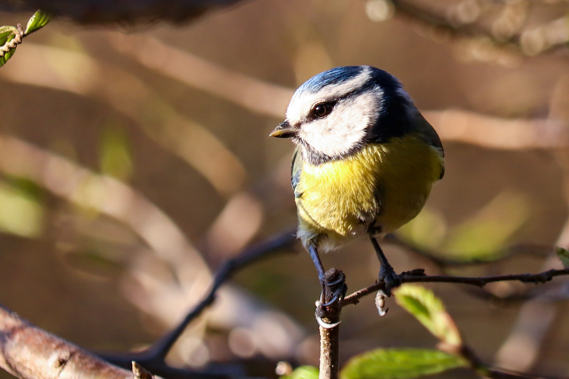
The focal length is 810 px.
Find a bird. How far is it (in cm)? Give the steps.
Pixel: (358, 161)
Endpoints: (358, 67), (380, 313)
Size in the image = √((380 - 358)² + (313 - 67)²) = 247 px
Physical size ≈ 8.0 cm
Distance = focal length · physical size / size in the image = 810 · 8.0 / 247 = 26.2 cm
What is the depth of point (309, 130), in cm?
27.2
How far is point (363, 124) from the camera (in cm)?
26.2
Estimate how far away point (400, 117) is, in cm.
26.0
